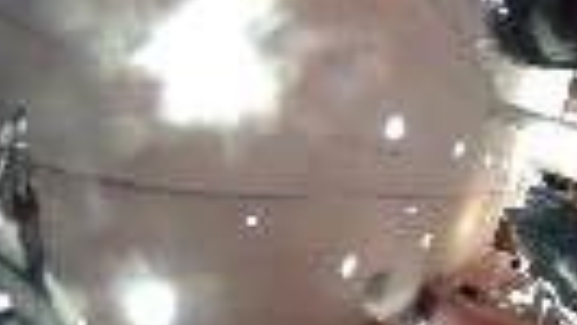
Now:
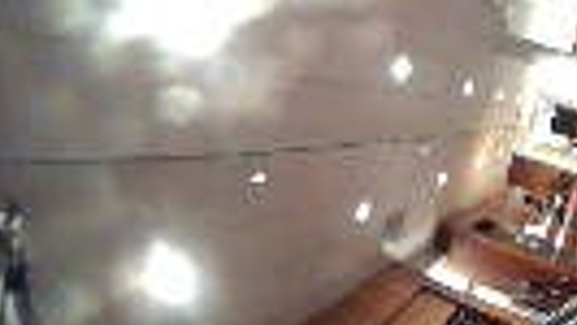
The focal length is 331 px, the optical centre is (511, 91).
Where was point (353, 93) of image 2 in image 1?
[348, 148]
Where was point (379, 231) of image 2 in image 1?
[363, 290]
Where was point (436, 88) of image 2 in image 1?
[427, 151]
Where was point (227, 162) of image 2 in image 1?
[226, 201]
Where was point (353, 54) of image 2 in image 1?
[352, 109]
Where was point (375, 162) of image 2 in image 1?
[364, 219]
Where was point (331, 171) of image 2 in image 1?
[322, 223]
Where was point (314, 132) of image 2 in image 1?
[307, 183]
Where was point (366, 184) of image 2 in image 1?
[354, 240]
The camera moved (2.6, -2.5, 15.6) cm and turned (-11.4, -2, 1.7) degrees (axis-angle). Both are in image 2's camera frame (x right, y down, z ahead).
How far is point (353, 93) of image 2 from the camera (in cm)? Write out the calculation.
In image 1: (348, 148)
Lens distortion: too large to triangulate
Depth by eye ~ 306.3 cm
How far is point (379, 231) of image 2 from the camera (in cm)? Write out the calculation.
In image 1: (363, 290)
Lens distortion: too large to triangulate
Depth by eye ~ 399.1 cm
